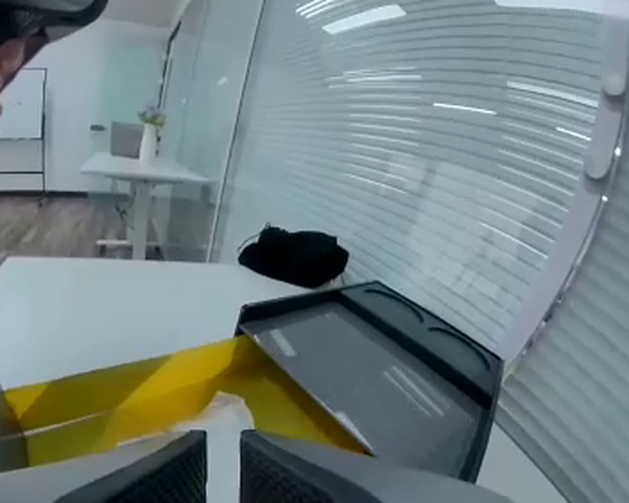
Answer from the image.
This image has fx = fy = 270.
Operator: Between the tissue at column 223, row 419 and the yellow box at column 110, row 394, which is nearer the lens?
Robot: The yellow box
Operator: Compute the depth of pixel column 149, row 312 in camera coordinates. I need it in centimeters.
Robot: 27.2 cm
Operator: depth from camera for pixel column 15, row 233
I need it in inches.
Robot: 58.9 in
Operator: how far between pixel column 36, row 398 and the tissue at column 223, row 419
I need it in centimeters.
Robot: 14.0 cm
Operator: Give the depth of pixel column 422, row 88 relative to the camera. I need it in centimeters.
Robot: 46.2 cm
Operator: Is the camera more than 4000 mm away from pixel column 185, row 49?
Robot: No
